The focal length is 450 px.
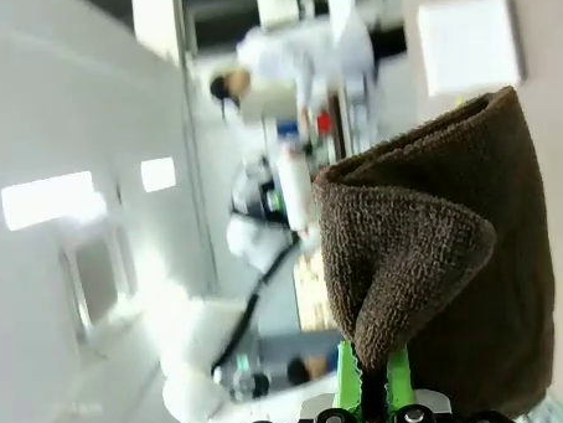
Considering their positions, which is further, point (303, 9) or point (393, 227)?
point (303, 9)

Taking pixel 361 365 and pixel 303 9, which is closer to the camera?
pixel 361 365

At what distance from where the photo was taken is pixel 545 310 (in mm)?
131

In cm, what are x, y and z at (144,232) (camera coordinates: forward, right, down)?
(378.0, -118.1, 17.4)

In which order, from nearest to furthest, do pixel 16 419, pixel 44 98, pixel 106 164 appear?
1. pixel 16 419
2. pixel 44 98
3. pixel 106 164

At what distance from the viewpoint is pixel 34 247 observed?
2232mm

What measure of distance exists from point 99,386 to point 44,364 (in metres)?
0.576

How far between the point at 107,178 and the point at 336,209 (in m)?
3.400

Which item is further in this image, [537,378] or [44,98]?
[44,98]

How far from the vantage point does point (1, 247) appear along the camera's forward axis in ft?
6.432

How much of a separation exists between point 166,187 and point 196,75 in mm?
1918

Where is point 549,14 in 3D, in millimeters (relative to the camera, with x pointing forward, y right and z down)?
(360, 261, -197)

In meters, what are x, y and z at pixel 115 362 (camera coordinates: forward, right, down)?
(2.872, -1.151, 1.036)

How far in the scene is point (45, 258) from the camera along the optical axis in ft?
7.623

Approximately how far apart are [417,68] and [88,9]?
3245mm

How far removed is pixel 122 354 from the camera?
117.45 inches

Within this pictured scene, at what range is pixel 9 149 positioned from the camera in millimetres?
2106

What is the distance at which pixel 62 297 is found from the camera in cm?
242.3

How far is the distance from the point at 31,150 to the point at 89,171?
69.6 cm

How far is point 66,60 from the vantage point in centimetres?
279.8

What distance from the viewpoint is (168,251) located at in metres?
4.229

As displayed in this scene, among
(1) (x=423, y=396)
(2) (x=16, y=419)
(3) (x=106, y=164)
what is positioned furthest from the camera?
(3) (x=106, y=164)

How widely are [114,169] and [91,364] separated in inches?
60.75
